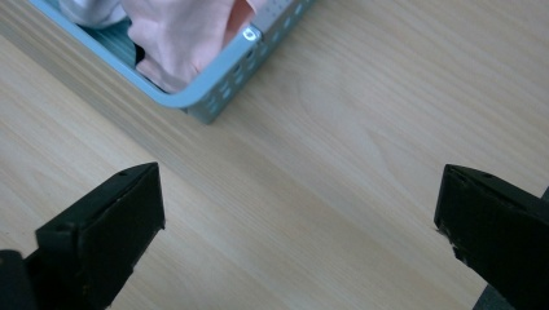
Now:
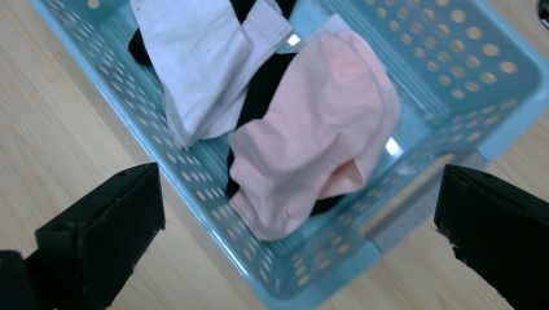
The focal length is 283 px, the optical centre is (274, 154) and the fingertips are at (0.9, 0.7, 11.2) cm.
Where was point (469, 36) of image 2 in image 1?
out of view
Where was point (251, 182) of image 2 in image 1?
[147, 33]
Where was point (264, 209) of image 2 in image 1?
[165, 56]
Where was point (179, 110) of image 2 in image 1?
out of view
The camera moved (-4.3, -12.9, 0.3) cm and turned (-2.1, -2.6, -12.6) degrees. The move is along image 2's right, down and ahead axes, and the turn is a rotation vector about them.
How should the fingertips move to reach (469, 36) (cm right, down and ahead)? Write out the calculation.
In image 1: out of view, so can't triangulate
Depth by eye ≈ 18.2 cm
Right of the camera ≈ 12.7 cm
Down from the camera ≈ -7.7 cm
From the fingertips = (right, down, depth) - fingertips = (12.7, -7.7, 18.2) - (0.9, 0.7, 11.2) = (11.8, -8.4, 7.0) cm
Between the fingers? no
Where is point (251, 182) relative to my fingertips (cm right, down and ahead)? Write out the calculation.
In image 1: (147, 33)
Lens distortion: small
With the camera's turn undone = (147, 33) rotated by (2.1, 2.6, 12.6) degrees = (190, -1)
Parallax in y = -1 - 182 = -183 px
Pixels from centre = -1 - 154 = -155 px
Depth = (focal length × move down - pixels from centre × move ahead) / parallax = (283 × (-12.9) - (-155) × 0.3) / (-183) = (-3650.7 - (-46.5)) / (-183) = -3604.2 / (-183) = 19.7 cm
Right of the camera = (x - centre x) × depth / focal length = (251 - 274) × 19.7 / 283 = -1.6 cm
Down from the camera = (y - centre y) × depth / focal length = (182 - 154) × 19.7 / 283 = 1.9 cm
From the fingertips = (right, down, depth) - fingertips = (-1.6, 1.9, 19.7) - (0.9, 0.7, 11.2) = (-2.5, 1.2, 8.5) cm
Between the fingers? no
